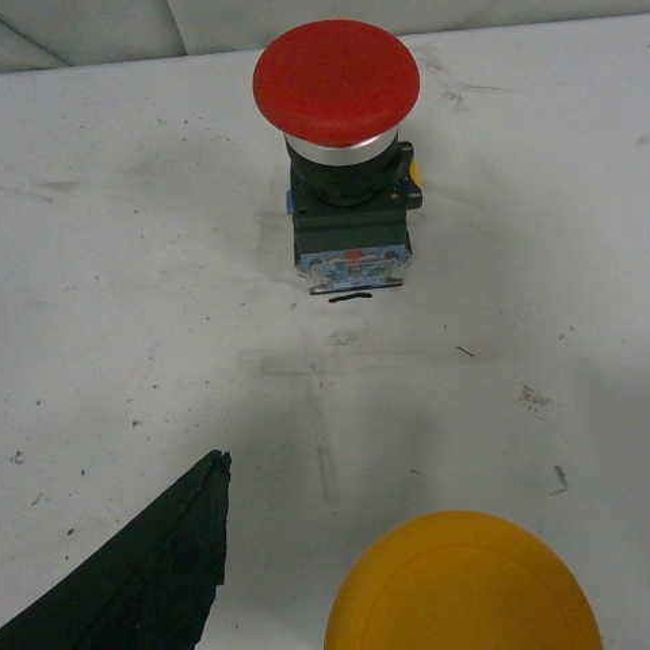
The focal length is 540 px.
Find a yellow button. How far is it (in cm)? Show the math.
Pixel: (462, 581)
Opposite edges: (344, 580), (576, 580)
Apparent size = 576 − 344 = 232 px
Physical size ≈ 3.3 cm
Distance = focal length × physical size ÷ apparent size = 540 × 3.3 ÷ 232 = 7.7 cm
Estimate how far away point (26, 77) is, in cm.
22.6
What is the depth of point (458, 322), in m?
0.179
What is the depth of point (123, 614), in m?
0.067
